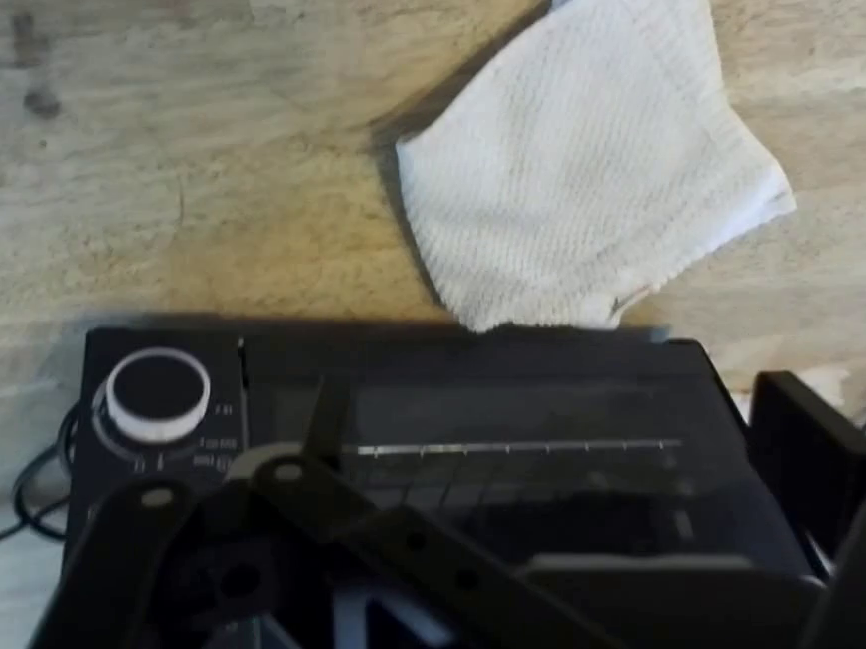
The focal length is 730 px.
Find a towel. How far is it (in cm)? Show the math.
Pixel: (572, 176)
Endpoints: (402, 201), (723, 86)
Apparent span = sqrt((723 - 402)**2 + (201 - 86)**2) = 341 px
Physical span ~ 16.6 cm
Distance from the camera = focal length * physical span / apparent span = 730 * 16.6 / 341 = 35.5 cm
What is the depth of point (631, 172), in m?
0.378
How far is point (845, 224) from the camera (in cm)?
45.6
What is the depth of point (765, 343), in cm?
52.7
